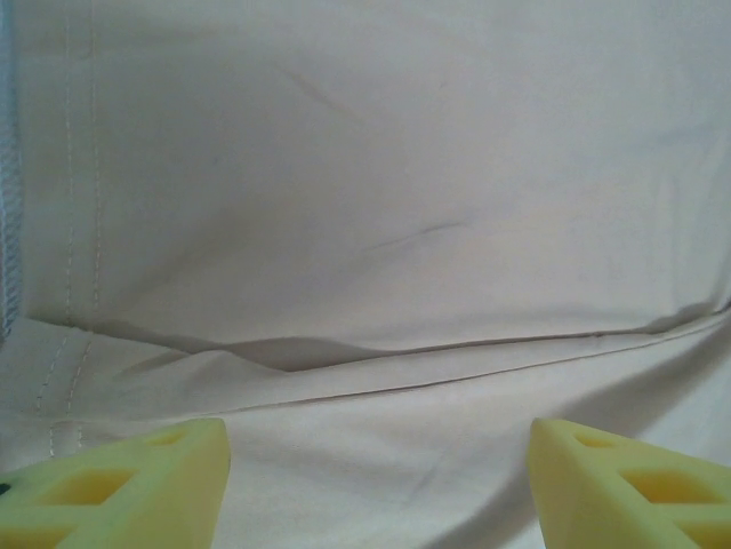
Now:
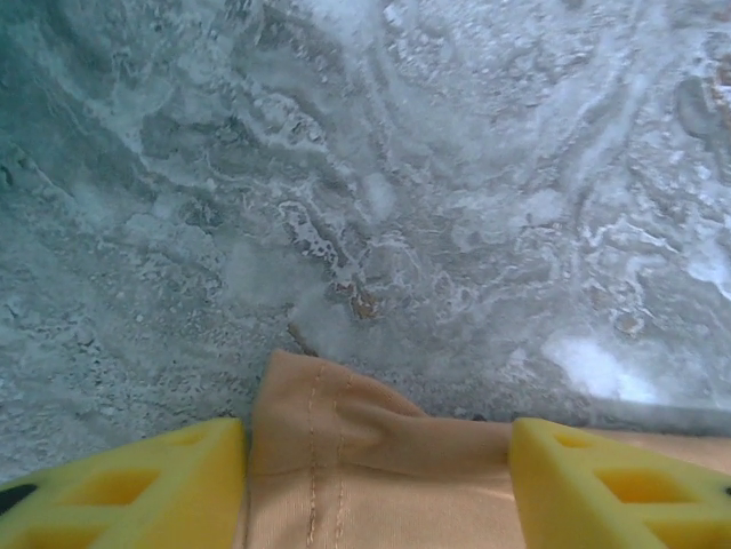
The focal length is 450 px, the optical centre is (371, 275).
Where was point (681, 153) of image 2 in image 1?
out of view
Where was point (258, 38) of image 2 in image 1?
out of view
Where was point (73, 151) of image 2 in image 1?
out of view
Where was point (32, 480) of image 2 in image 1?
on the gripper
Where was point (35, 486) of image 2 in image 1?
on the gripper
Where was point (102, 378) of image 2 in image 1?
out of view
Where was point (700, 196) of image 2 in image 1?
out of view
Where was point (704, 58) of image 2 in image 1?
out of view
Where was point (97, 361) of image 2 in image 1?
out of view
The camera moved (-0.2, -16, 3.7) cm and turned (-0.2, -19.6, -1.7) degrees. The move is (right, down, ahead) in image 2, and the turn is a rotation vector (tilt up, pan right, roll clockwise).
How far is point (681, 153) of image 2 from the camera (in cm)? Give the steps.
In image 1: out of view, so can't triangulate
Depth by eye ≈ 11.1 cm
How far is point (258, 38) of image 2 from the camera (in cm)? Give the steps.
In image 1: out of view, so can't triangulate
Depth by eye ≈ 9.9 cm
